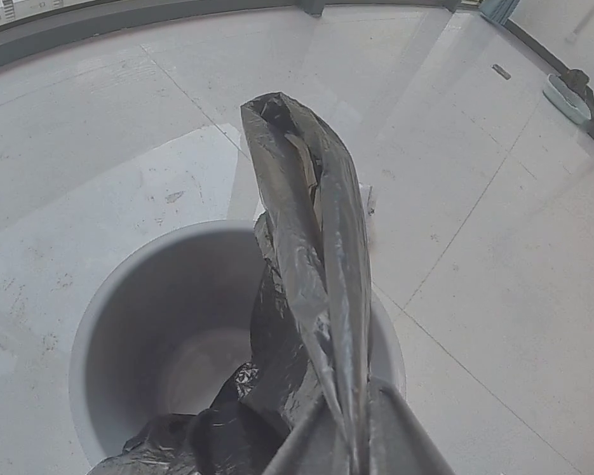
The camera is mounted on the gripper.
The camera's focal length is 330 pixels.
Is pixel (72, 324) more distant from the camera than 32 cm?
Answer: Yes.
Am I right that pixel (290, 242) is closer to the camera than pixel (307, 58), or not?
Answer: Yes.
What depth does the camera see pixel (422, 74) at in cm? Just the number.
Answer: 106.5
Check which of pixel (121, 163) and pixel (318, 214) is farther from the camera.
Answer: pixel (121, 163)
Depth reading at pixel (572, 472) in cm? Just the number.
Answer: 42.7
